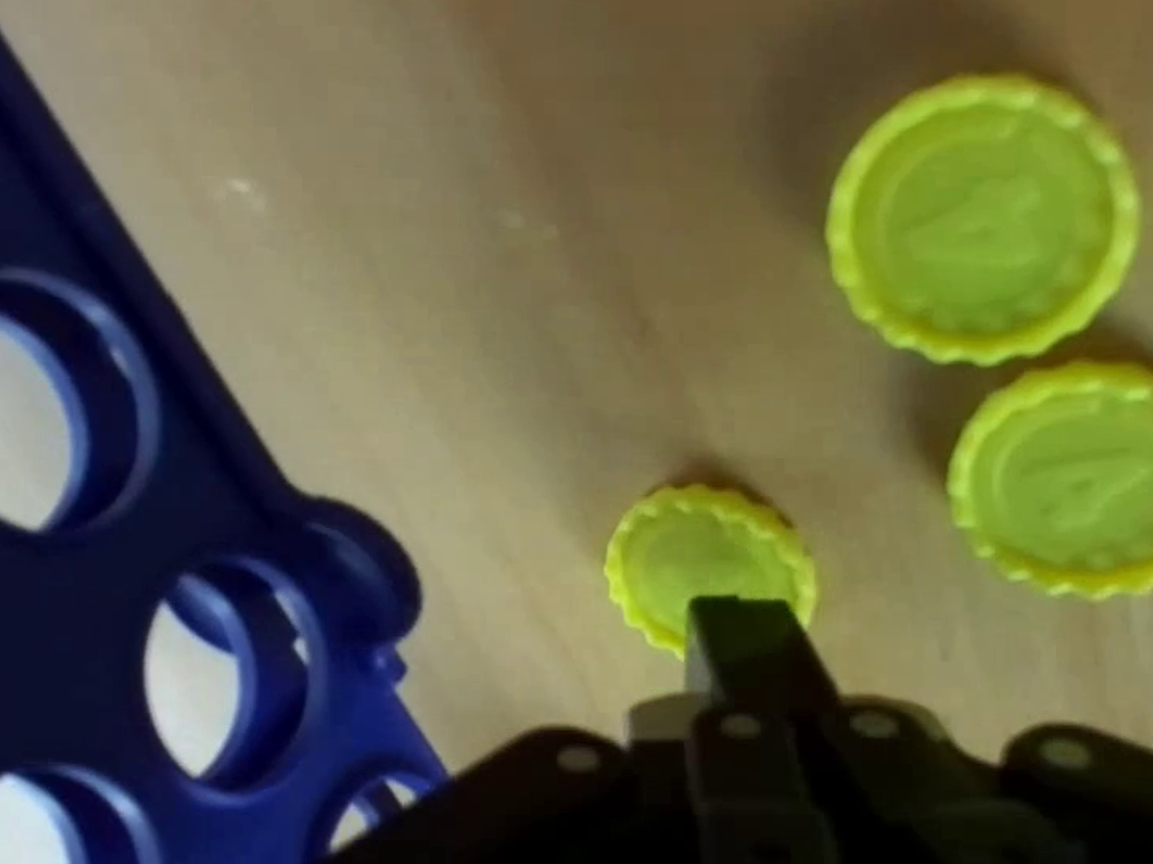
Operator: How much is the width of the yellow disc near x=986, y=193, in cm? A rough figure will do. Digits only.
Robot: 3
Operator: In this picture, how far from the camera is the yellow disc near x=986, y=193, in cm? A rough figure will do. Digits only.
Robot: 12
